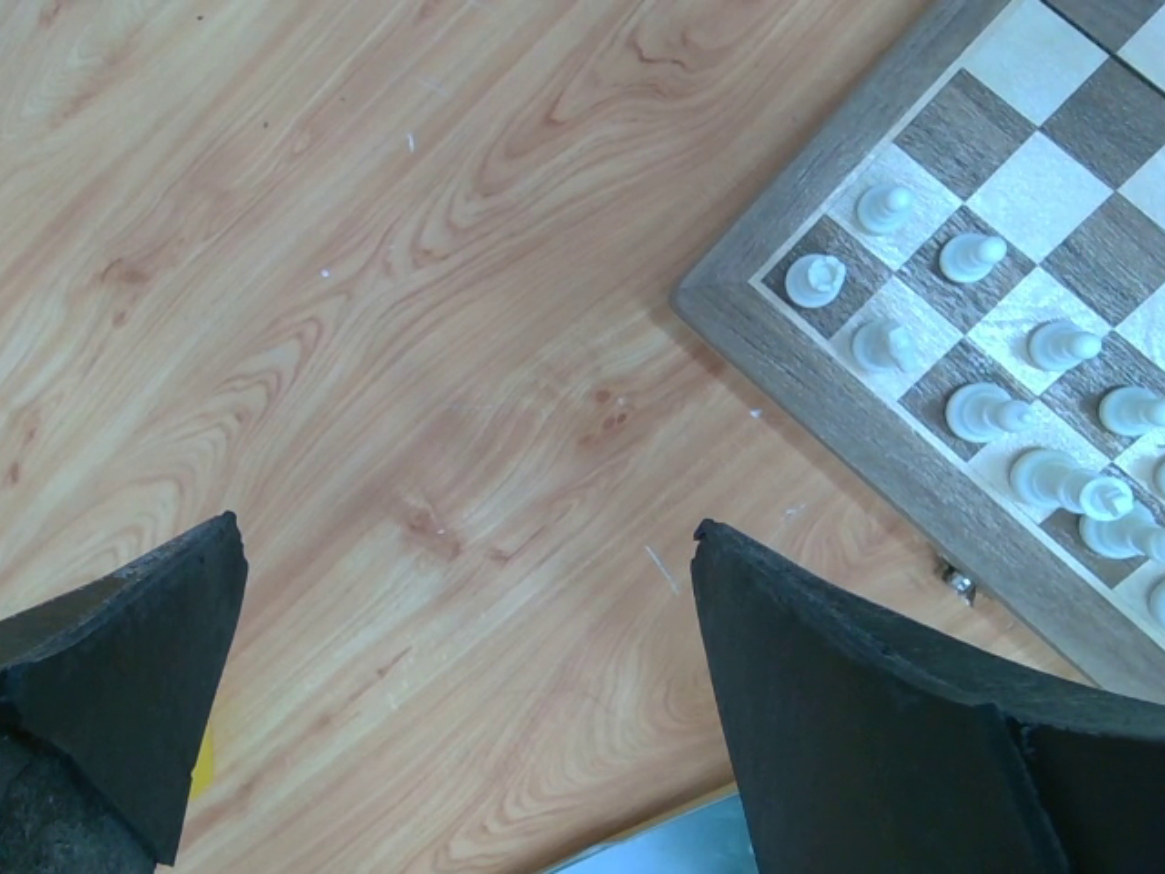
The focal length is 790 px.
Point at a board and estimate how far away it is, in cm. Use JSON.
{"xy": [1042, 110], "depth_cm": 24.7}
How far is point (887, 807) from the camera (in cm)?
8.1
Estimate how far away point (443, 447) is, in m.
0.329
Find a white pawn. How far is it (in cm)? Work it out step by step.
Position in the image: (1053, 483)
Edge pixels: (1010, 470), (1133, 497)
Span in pixels = sqrt((1133 - 1010)^2 + (497 - 470)^2) = 126 px
Real span ≈ 3.9 cm
Distance = focal length * real span / span in pixels = 790 * 3.9 / 126 = 24.5 cm
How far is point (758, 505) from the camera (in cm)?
30.3
